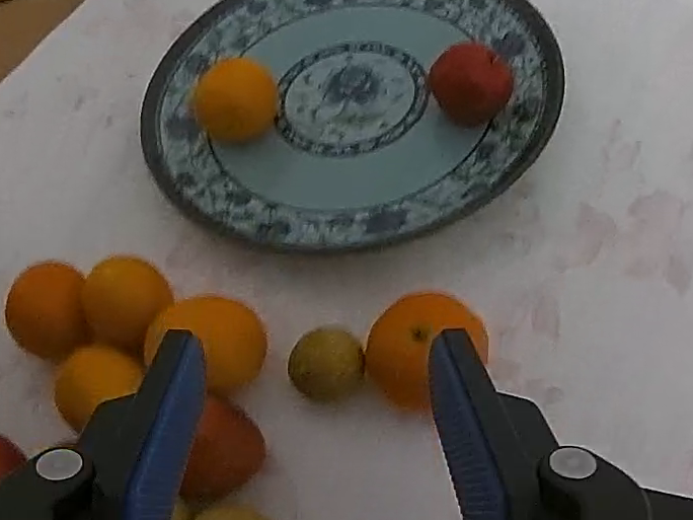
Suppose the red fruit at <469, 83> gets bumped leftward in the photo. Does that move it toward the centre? yes
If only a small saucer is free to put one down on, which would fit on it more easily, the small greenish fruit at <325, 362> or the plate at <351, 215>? the small greenish fruit
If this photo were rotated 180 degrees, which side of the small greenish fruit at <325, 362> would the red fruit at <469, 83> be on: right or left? left
